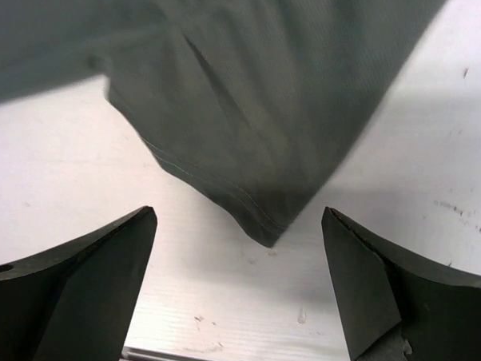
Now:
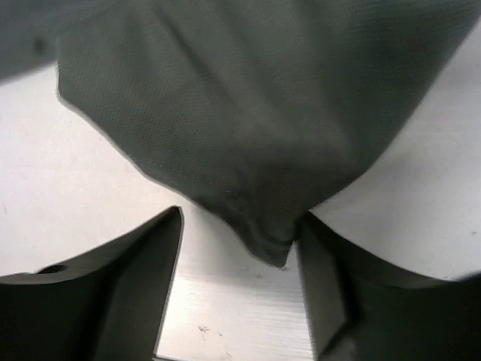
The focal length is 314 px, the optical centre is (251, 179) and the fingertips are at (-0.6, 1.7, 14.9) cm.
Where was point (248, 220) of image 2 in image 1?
[248, 206]
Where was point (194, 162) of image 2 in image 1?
[205, 158]
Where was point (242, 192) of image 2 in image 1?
[244, 185]
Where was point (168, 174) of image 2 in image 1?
[183, 165]
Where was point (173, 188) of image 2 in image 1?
[184, 179]
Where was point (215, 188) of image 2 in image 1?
[220, 180]
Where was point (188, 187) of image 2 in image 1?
[199, 178]
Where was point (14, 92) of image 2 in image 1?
[60, 99]
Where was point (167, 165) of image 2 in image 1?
[183, 158]
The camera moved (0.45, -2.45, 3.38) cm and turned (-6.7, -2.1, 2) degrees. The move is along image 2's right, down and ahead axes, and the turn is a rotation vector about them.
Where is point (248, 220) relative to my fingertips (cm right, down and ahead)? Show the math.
Match in image 1: (248, 206)
Lens distortion: small
Corrected for the turn = (248, 206) rotated by (6.7, 2.1, -2) degrees = (260, 169)
Disparity in y = 169 - 220 = -51 px
Pixels from centre = 169 - 179 = -10 px
Depth = (focal length * move down - pixels from centre * move ahead) / disparity = (314 * (-2.45) - (-10) * 3.38) / (-51) = (-769.3 - (-33.8)) / (-51) = -735.5 / (-51) = 14.4 cm
Right of the camera = (x - centre x) * depth / focal length = (248 - 251) * 14.4 / 314 = -0.1 cm
Down from the camera = (y - centre y) * depth / focal length = (220 - 179) * 14.4 / 314 = 1.9 cm
Offset = (right, down, depth) - fingertips = (-0.1, 1.9, 14.4) - (-0.6, 1.7, 14.9) = (0.5, 0.2, -0.5) cm
Between the fingers? yes
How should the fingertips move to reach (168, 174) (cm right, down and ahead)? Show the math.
Match in image 1: (183, 165)
Lens distortion: small
Corrected for the turn = (183, 165) rotated by (6.7, 2.1, -2) degrees = (193, 130)
Disparity in y = 130 - 174 = -44 px
Pixels from centre = 130 - 179 = -49 px
Depth = (focal length * move down - pixels from centre * move ahead) / disparity = (314 * (-2.45) - (-49) * 3.38) / (-44) = (-769.3 - (-165.62)) / (-44) = -603.68 / (-44) = 13.7 cm
Right of the camera = (x - centre x) * depth / focal length = (168 - 251) * 13.7 / 314 = -3.6 cm
Down from the camera = (y - centre y) * depth / focal length = (174 - 179) * 13.7 / 314 = -0.2 cm
Offset = (right, down, depth) - fingertips = (-3.6, -0.2, 13.7) - (-0.6, 1.7, 14.9) = (-3.0, -1.9, -1.2) cm
Between the fingers? no
